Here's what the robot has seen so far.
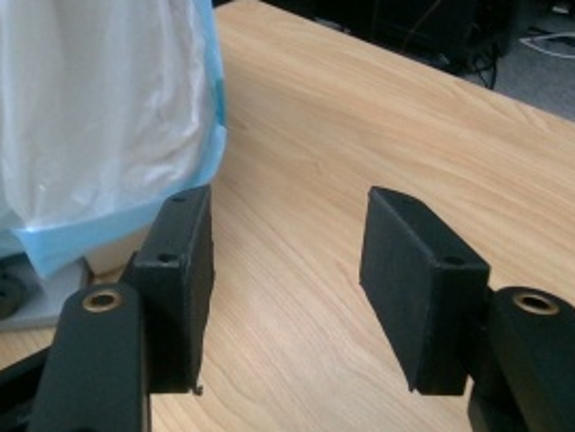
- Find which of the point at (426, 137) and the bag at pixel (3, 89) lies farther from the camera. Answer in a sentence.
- The point at (426, 137) sits farther back.
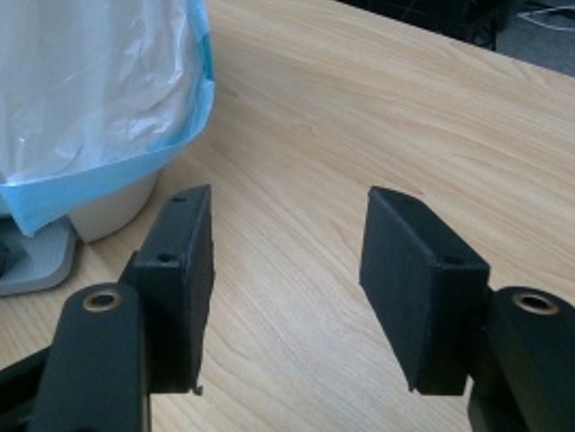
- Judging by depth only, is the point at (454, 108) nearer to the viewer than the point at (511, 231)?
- No
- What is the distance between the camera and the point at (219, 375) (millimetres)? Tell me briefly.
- Around 224mm.
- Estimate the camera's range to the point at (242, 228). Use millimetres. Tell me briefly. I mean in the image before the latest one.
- Maybe 319mm.
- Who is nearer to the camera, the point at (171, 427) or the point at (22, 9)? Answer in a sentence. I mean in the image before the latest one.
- The point at (22, 9) is nearer.
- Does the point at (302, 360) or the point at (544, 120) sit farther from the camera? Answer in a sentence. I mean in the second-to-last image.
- The point at (544, 120) is more distant.
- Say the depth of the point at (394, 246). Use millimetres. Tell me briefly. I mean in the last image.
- Roughly 92mm from the viewpoint.
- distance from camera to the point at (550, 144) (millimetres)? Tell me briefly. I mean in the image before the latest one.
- Around 380mm.
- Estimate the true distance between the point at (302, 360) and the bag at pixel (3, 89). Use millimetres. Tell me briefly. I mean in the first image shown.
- Roughly 193mm in a straight line.
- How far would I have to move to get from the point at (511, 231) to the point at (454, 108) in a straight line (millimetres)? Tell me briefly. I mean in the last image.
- ~126mm
